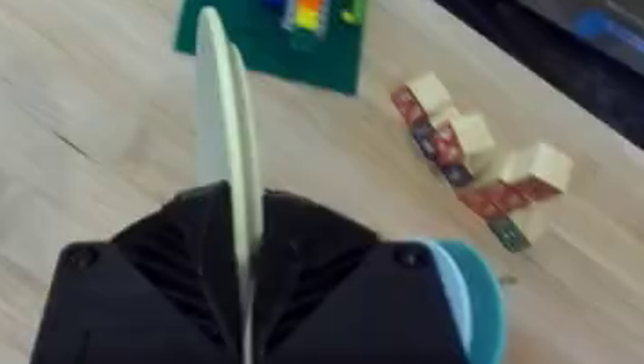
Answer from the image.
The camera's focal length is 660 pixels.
Q1. Please compare the spot at (310, 163) and the spot at (464, 312) and say which is nearer to the camera.
A1. The spot at (464, 312).

Q2. Nearer to camera: the blue plate at pixel (471, 288), or the spot at (635, 183)?
A2. The blue plate at pixel (471, 288).

Q3. hey which is further back, the spot at (42, 167) or the spot at (476, 187)
A3. The spot at (476, 187).

Q4. what depth is the spot at (55, 138) at
Use centimeters.
A4. ~46.3cm.

Q5. For this image, determine the depth of the spot at (355, 191). Use centimeters.
A5. ~54.4cm.

Q6. How long would a straight line from the spot at (355, 191) to the blue plate at pixel (471, 288) be in centimeters?
A6. ~13.6cm.

Q7. Calculate the distance from the spot at (476, 187) to the spot at (464, 312). Use centimeters.
A7. ~16.3cm.

